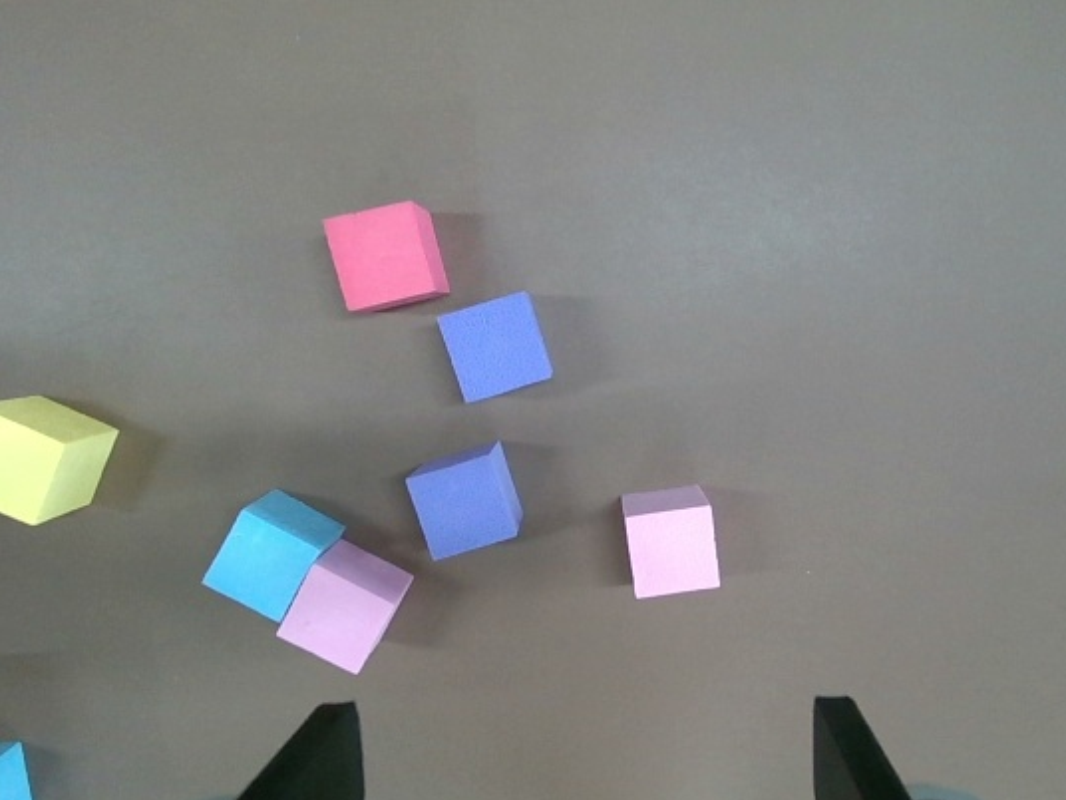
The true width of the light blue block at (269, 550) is 0.056 m.
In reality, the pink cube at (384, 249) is 0.066 m wide.
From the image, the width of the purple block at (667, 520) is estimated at 0.059 m.
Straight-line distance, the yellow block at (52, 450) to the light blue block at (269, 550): 0.153 m.
